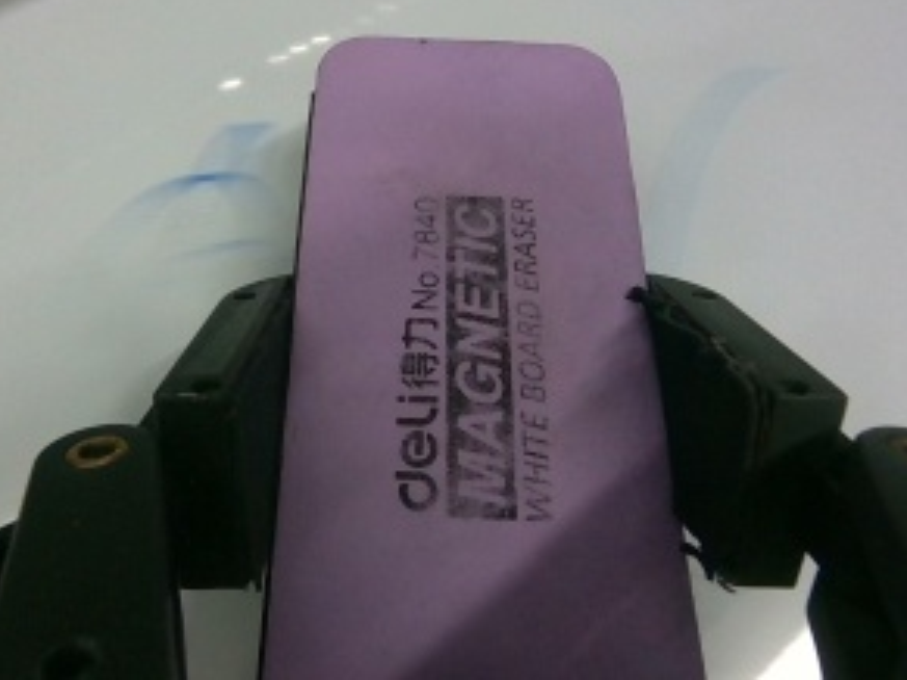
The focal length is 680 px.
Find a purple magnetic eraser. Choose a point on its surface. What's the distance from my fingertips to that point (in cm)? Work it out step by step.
Where the fingertips would meet: pixel (463, 345), depth: about 11.2 cm
Purple magnetic eraser: pixel (478, 559), depth: about 7.4 cm
Ahead = object depth - fingertip depth = 7.4 - 11.2 = -3.8 cm
Right of the fingertips: about -0.2 cm
Down from the fingertips: about 2.1 cm
Total distance = sqrt(ahead^2 + right^2 + down^2) = sqrt((-3.8)^2 + (-0.2)^2 + 2.1^2) = 4.3 cm
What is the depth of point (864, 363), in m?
0.123
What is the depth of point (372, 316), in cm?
8.4
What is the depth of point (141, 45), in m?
0.150
